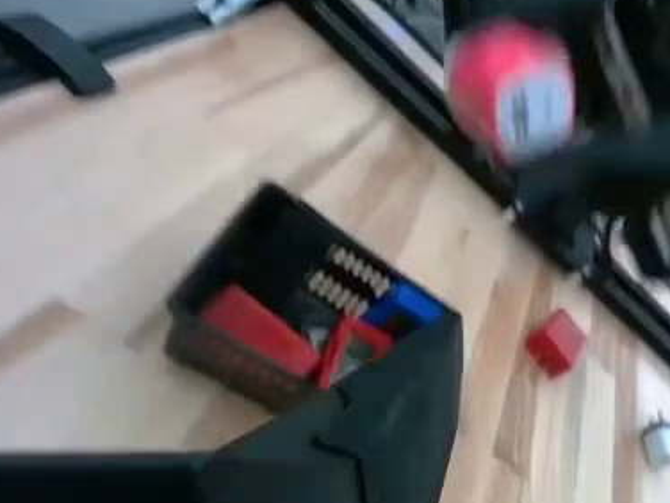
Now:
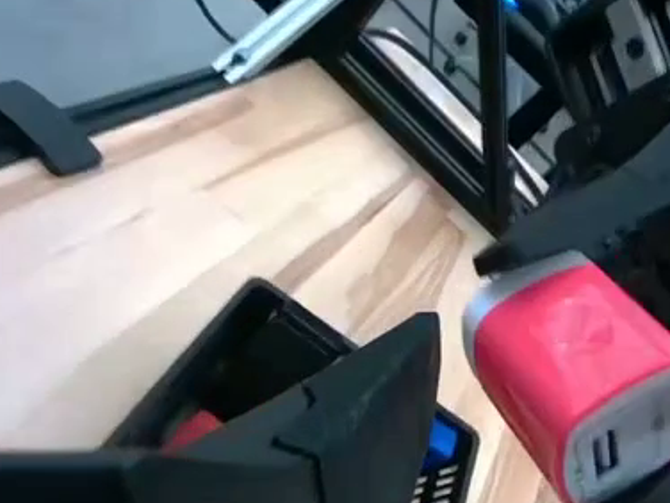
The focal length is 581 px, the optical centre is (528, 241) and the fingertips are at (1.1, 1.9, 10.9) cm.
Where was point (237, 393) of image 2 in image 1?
[256, 282]
